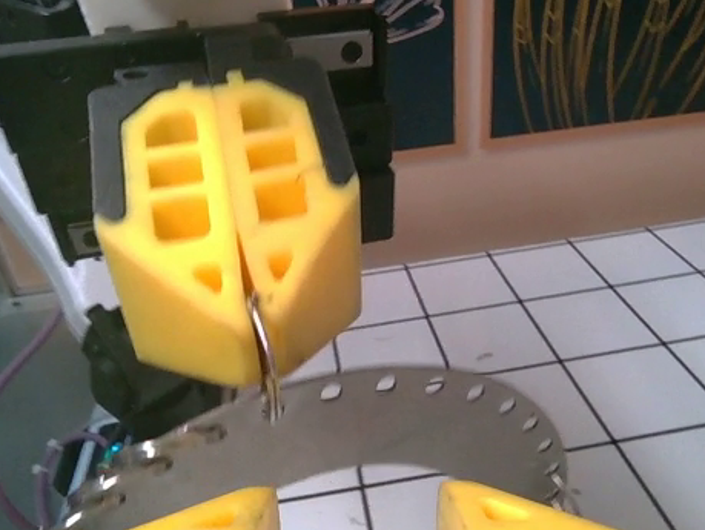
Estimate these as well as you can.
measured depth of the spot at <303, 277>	0.107 metres
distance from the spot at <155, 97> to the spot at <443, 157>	0.638 metres
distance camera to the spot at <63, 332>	0.668 metres
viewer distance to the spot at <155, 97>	0.132 metres
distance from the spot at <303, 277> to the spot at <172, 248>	0.024 metres
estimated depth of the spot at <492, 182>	0.766 metres
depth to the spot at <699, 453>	0.452 metres
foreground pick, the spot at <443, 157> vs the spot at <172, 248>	the spot at <172, 248>
